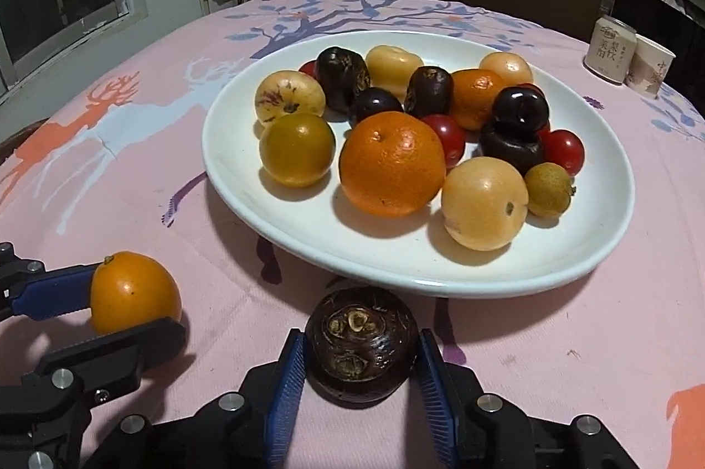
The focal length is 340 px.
Q1. If this image were mirrored top-to-bottom, would the can at column 608, row 50 then be to the left or right of the pale peach-coloured fruit at column 485, row 203?
A1. right

Q2. If the camera had to dodge the wide white plate at column 598, row 186, which way should it dodge, left or right?
A2. left

Q3. To swap the dark brown wrinkled fruit at column 360, row 352 and the pale peach-coloured fruit at column 485, row 203, which way should someone at the camera slide the pale peach-coloured fruit at column 485, row 203, left or right?
A3. left

Q4. On a centred gripper, which side is a bumper pad against the can at column 608, row 50 least needed, right or left?
A4. left

Q5. A horizontal line sweeps up the photo from the bottom edge. Which of the can at column 608, row 50 or the large orange at column 392, row 162 does it touch first?
A5. the large orange

Q6. Pushing it away from the image centre, which direction does the wide white plate at column 598, row 186 go: right or left?
A6. right

